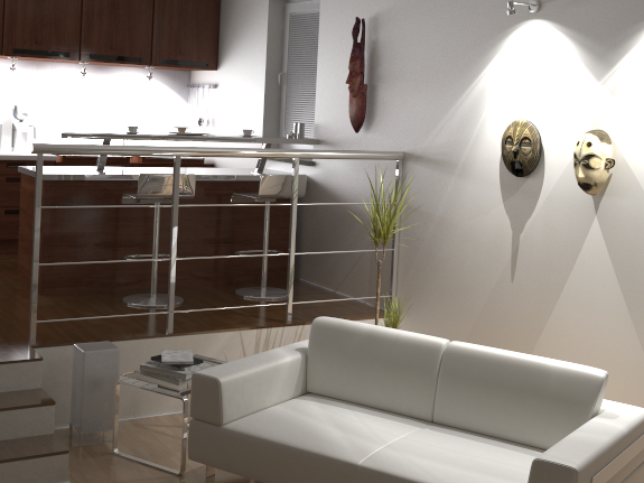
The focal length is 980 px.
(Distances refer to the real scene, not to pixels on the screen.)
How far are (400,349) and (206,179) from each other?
282cm

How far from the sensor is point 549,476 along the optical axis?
3.47 m

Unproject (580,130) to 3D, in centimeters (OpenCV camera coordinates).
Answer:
(131, -56, 489)

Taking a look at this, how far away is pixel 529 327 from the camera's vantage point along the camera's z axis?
5.29 metres

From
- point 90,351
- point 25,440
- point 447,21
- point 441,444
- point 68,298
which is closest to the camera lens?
point 441,444

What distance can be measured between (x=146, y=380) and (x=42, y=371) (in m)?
0.56

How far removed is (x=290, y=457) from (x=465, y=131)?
2388 mm

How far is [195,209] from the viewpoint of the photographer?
6.96 metres

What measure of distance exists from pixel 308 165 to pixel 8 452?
3320 mm

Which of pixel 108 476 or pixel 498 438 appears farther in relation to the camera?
pixel 108 476

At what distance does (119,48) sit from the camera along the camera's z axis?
822 centimetres

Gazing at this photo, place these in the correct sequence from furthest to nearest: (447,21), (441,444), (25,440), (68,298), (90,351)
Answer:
(68,298), (447,21), (90,351), (25,440), (441,444)

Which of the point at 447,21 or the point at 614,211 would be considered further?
the point at 447,21

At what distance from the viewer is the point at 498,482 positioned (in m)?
3.76

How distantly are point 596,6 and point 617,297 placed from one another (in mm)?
1438

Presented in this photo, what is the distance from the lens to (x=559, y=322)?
5.09m

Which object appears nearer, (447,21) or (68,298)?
(447,21)

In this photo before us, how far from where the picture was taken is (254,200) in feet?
22.8

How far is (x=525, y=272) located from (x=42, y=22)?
4652 mm

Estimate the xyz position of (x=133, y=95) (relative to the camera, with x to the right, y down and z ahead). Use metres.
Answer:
(-1.73, -1.34, 9.00)

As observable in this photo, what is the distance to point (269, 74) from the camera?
7.91 m

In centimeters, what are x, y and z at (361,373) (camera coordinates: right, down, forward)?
(18, 61, 463)

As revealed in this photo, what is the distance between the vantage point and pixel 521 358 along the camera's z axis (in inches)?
167
